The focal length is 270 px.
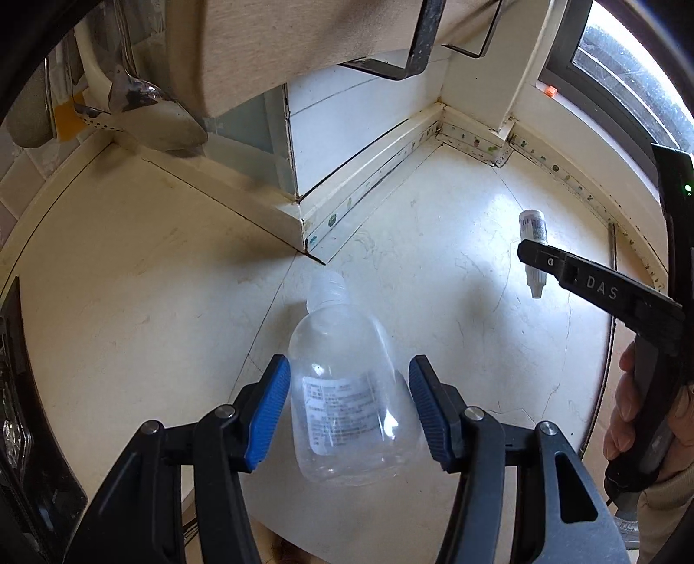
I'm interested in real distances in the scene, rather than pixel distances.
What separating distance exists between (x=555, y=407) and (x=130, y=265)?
415 mm

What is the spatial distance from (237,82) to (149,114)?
167 mm

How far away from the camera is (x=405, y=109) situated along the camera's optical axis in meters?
0.220

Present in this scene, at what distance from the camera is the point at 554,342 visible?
7.40 inches

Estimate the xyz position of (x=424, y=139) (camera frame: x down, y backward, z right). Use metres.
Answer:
(-0.188, -0.277, 0.096)

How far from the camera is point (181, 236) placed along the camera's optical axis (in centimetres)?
21.2

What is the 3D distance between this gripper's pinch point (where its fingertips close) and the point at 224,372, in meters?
0.095

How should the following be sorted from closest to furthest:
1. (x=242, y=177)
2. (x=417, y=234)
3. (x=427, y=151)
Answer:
(x=242, y=177) < (x=417, y=234) < (x=427, y=151)

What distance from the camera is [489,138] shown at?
0.851 feet

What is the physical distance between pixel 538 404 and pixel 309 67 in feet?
0.870

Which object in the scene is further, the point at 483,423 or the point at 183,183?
the point at 183,183

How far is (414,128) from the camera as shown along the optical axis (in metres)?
0.237

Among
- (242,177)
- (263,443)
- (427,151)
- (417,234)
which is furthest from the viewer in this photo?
(427,151)

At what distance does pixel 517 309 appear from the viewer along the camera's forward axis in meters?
0.200

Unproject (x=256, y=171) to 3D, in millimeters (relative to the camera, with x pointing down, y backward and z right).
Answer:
(-90, -175, -65)

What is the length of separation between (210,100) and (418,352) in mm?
184

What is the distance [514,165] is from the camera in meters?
0.289

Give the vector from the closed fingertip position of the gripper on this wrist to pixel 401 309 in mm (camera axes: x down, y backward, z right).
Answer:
(-23, -64, 42)

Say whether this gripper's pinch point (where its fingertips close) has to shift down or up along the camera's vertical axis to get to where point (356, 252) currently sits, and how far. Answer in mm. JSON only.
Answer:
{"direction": "up", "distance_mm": 68}

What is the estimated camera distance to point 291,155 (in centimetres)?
14.4

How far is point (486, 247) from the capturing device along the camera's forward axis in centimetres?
22.3

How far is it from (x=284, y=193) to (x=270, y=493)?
0.208 metres

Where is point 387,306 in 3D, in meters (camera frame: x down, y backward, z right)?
(0.009, -0.195, 0.031)

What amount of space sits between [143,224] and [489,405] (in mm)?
361

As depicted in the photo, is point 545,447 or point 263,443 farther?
point 263,443

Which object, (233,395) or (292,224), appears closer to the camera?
(233,395)

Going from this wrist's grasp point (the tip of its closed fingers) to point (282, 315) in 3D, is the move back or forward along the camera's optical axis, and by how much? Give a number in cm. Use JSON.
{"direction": "forward", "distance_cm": 5.7}
